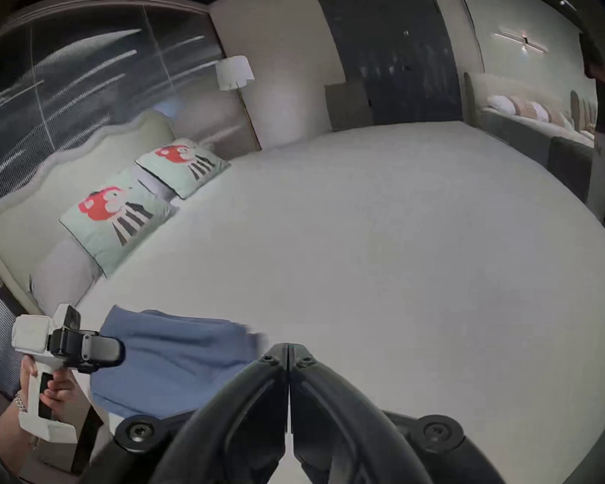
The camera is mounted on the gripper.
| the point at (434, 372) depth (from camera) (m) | 0.15 |
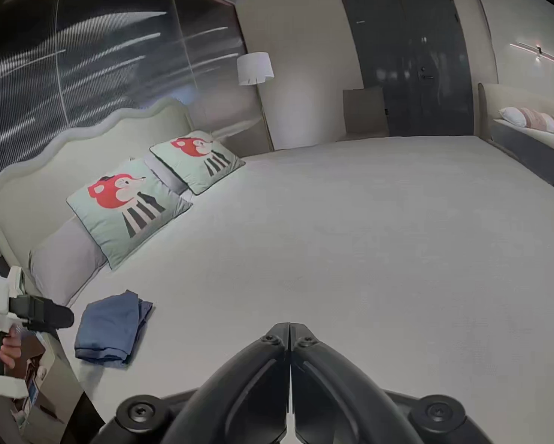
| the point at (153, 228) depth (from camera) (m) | 0.72 |
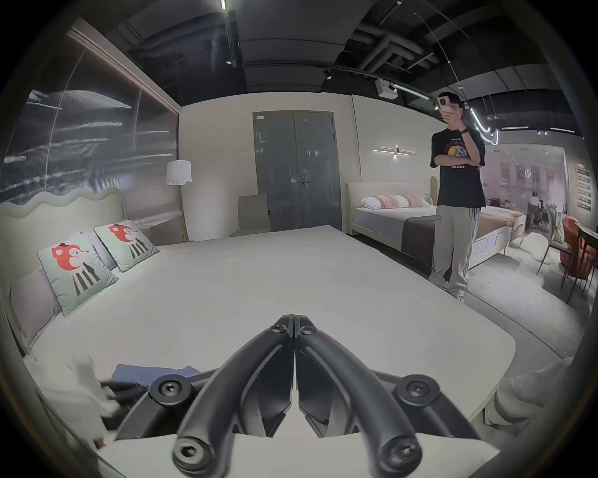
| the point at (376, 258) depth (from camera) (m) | 0.73 |
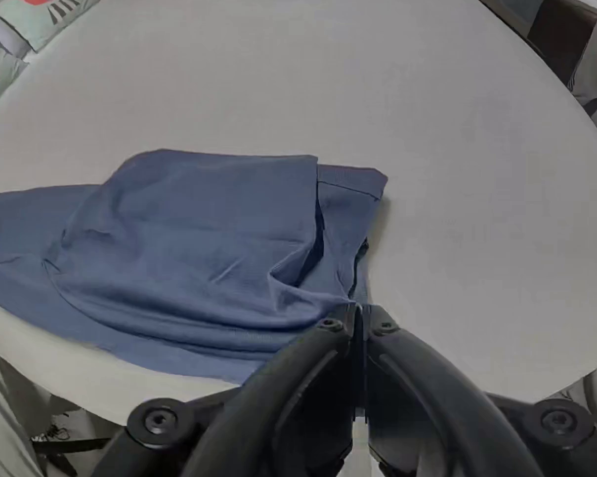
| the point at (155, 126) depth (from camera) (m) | 0.26 |
